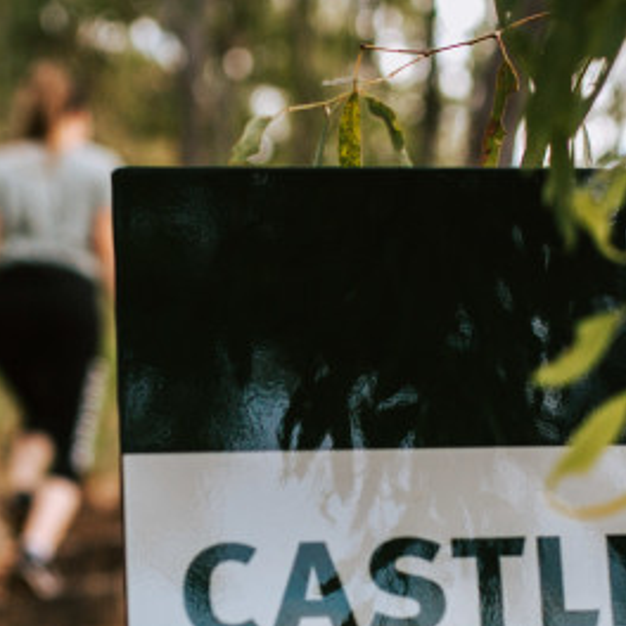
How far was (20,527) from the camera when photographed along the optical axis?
185 inches

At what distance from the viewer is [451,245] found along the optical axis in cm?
117

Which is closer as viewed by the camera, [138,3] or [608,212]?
[608,212]

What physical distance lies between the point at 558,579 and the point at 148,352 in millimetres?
363

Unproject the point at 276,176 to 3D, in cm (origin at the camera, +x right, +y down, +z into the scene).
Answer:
(-3, -11, 117)

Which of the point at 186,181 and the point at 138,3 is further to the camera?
the point at 138,3

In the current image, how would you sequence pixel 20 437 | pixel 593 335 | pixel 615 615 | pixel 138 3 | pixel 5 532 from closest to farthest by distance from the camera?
pixel 593 335
pixel 615 615
pixel 20 437
pixel 5 532
pixel 138 3

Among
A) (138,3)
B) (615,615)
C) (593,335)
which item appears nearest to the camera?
(593,335)

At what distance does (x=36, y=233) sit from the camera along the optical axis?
4549 mm

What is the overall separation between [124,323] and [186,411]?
8 centimetres

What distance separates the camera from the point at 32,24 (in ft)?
35.9

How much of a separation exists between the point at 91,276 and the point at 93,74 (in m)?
8.03

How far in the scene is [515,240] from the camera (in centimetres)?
118

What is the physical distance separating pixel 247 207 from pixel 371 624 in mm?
337

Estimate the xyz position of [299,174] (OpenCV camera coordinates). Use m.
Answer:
(-0.01, -0.11, 1.18)

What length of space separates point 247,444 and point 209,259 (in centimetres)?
15

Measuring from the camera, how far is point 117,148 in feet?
42.1

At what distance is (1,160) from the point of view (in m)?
4.59

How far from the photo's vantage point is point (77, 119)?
4683mm

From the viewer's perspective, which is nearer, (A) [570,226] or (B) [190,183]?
(A) [570,226]

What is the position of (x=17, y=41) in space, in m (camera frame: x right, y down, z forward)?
(-2.17, -1.98, 11.15)

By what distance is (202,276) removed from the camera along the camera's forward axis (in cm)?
115

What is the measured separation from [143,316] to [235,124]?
971 cm
